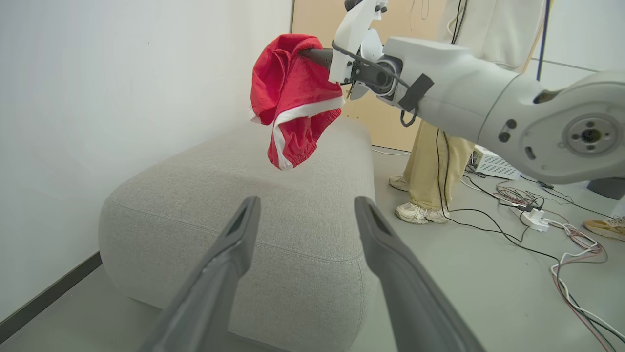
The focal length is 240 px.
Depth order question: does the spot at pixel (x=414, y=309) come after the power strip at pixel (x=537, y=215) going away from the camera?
no
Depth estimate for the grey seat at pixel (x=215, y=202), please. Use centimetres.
around 42.7 centimetres
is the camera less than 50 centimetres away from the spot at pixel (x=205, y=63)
no
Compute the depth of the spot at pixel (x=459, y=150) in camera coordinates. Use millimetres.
around 967 millimetres
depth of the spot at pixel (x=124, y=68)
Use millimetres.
around 619 millimetres
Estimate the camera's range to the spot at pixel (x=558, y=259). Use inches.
around 39.8 inches
